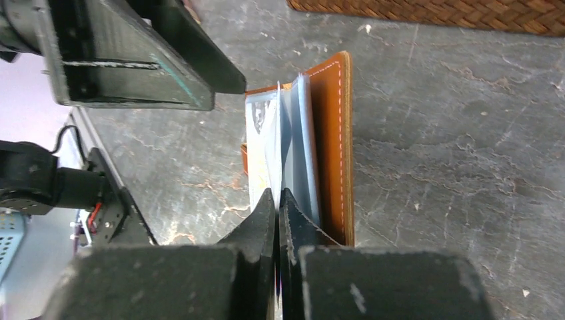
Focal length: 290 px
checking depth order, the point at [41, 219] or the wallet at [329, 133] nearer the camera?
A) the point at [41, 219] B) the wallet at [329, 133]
B) the wallet at [329, 133]
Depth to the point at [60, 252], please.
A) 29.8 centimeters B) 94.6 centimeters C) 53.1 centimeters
C) 53.1 centimeters
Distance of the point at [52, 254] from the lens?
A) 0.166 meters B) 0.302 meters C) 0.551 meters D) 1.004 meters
C) 0.551 meters
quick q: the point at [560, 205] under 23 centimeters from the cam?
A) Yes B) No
A) Yes
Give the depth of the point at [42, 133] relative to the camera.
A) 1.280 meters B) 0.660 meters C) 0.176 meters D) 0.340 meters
B) 0.660 meters
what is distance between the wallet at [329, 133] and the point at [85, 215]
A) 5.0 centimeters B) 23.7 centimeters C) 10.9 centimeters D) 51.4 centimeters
D) 51.4 centimeters
